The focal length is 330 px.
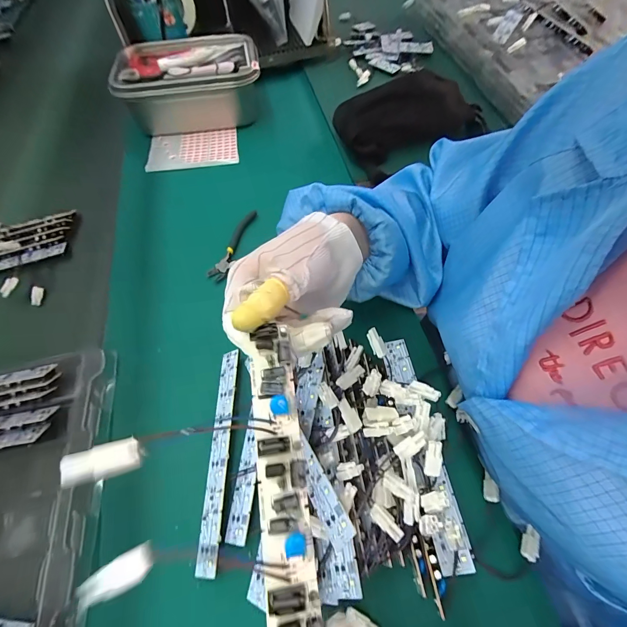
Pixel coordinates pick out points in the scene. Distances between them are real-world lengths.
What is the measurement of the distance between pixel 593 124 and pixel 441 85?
347mm

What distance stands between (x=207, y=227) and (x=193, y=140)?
0.518 feet

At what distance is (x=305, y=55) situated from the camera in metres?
0.679

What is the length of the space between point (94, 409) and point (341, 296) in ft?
0.885

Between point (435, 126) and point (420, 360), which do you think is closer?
point (420, 360)

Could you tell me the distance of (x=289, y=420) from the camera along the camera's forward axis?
0.590 ft

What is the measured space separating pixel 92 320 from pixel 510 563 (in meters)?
0.554

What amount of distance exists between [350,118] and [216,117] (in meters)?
0.249

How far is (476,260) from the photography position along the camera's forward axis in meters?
0.280

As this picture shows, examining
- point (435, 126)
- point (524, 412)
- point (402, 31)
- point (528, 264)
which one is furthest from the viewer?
point (402, 31)

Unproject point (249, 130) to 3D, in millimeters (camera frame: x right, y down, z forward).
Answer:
(-116, -330, 592)

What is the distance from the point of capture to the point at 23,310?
41.9 centimetres

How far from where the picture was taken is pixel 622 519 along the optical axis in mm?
161

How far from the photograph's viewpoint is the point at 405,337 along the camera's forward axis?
36.5cm

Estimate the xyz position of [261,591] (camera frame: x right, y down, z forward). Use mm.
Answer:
(-41, 216, 255)

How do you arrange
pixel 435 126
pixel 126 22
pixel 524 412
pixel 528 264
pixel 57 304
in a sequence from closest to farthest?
pixel 524 412
pixel 528 264
pixel 57 304
pixel 435 126
pixel 126 22

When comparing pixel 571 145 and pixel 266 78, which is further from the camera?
pixel 266 78

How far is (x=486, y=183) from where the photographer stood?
28.5cm

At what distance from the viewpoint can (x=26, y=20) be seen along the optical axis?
848 mm

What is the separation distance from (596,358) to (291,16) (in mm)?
946

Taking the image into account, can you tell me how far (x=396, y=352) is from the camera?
1.103ft

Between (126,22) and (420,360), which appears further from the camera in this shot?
(126,22)

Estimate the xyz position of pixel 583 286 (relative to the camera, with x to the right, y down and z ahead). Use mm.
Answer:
(138, -14, 167)
